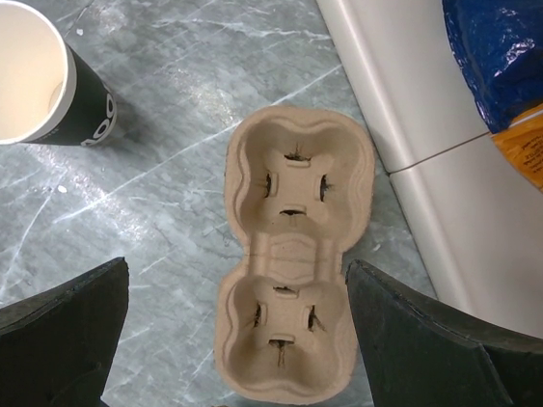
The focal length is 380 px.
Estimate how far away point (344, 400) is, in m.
0.346
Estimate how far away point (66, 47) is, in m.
0.231
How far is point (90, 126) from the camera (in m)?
0.295
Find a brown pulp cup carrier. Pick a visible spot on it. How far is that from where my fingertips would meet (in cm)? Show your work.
Where the fingertips would meet: pixel (237, 267), depth ≈ 14.9 cm
Brown pulp cup carrier: pixel (300, 172), depth ≈ 30.9 cm
Ahead = object depth - fingertip depth = 30.9 - 14.9 = 16.0 cm
Right of the fingertips ≈ 4.5 cm
Down from the fingertips ≈ -5.8 cm
Straight-line distance = √(ahead² + right² + down²) = √(16.0² + 4.5² + (-5.8)²) = 17.6 cm
